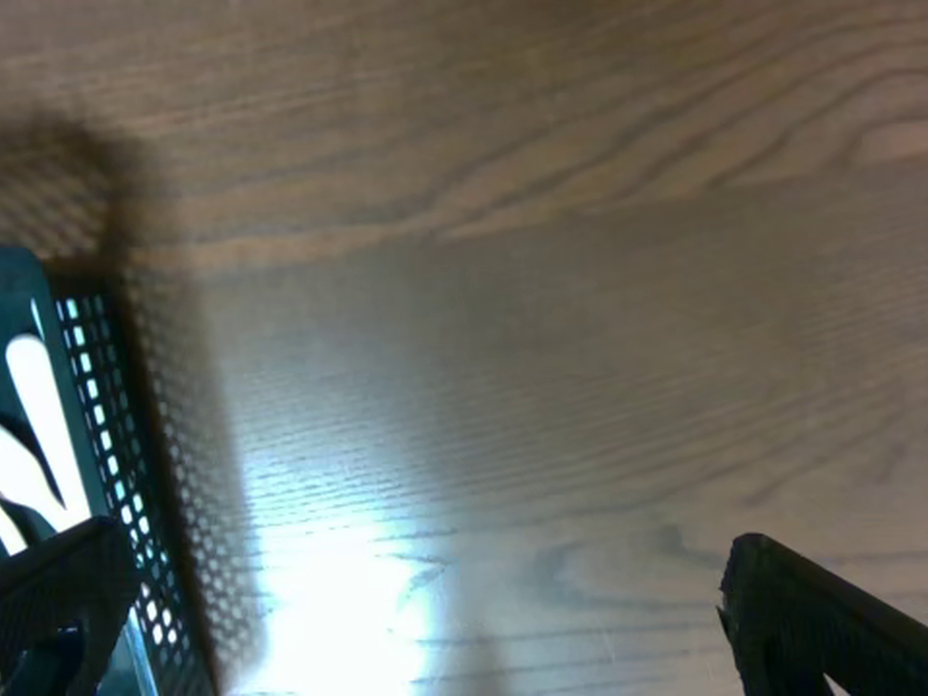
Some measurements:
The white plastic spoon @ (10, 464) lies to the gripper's left.
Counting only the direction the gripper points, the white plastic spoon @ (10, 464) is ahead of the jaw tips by 19.9 cm.
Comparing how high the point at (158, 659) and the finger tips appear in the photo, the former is lower.
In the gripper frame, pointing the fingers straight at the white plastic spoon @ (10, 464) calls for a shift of 21.9 cm left and 12.2 cm down.
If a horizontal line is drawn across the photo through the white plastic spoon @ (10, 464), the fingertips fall below it.
